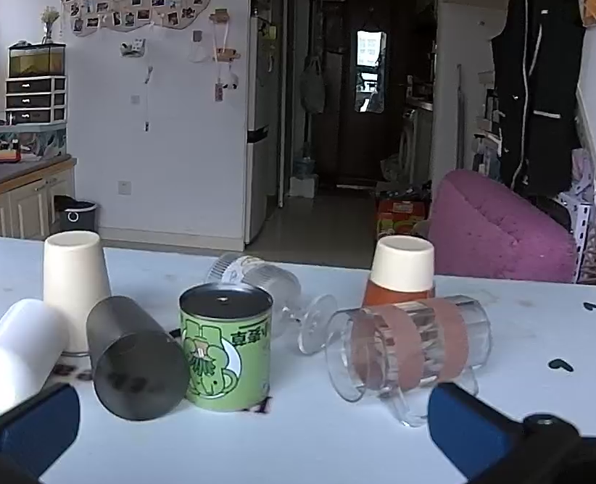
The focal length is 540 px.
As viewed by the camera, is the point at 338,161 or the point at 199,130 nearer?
the point at 199,130

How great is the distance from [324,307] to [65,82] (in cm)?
291.8

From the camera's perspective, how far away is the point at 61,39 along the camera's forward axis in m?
2.798

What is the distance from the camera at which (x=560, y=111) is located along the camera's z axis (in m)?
0.951

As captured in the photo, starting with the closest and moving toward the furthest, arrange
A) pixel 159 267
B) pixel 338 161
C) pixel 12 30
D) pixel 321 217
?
pixel 159 267 < pixel 12 30 < pixel 321 217 < pixel 338 161

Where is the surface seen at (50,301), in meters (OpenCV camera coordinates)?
(-0.226, 0.054, 0.455)

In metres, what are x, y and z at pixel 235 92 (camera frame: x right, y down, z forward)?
(-0.331, -0.808, 2.815)

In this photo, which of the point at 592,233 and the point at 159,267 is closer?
the point at 159,267

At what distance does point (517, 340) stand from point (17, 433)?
0.534 metres

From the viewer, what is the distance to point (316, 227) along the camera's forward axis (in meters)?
3.620

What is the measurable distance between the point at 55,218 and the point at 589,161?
106.36 inches

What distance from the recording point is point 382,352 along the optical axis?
400 mm

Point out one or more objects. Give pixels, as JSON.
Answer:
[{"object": "wine glass", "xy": [284, 285]}]

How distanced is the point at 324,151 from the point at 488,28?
8.056 feet

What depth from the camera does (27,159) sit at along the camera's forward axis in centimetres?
267.2

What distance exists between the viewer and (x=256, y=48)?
282.6 cm

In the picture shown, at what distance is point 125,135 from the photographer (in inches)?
115.43

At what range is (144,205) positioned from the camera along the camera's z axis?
3041 mm
